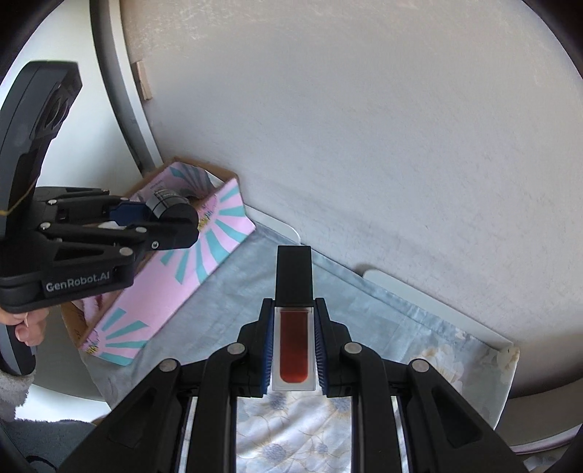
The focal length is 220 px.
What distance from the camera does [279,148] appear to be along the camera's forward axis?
8.77 inches

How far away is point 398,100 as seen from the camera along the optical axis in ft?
0.427

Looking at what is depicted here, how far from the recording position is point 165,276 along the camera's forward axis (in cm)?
23.2

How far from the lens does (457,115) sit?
11.2 centimetres

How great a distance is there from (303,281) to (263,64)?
0.187 meters

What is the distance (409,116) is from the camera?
0.446 ft

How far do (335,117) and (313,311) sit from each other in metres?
0.159

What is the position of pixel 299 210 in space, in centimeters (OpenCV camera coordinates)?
(1.2, -4.5, 28.2)

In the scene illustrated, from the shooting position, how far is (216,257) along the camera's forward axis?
0.995ft

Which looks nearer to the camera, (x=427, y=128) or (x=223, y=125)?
(x=427, y=128)

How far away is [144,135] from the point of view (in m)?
0.295

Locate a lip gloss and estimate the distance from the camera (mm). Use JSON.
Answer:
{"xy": [293, 327], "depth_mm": 102}

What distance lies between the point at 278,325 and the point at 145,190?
0.345 metres

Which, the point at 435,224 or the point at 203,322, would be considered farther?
the point at 203,322

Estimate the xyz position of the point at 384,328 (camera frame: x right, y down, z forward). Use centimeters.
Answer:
(12.0, 10.6, 25.5)

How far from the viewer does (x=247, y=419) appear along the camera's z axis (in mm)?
196

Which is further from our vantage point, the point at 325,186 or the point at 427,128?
the point at 325,186

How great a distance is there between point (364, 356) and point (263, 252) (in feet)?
0.885
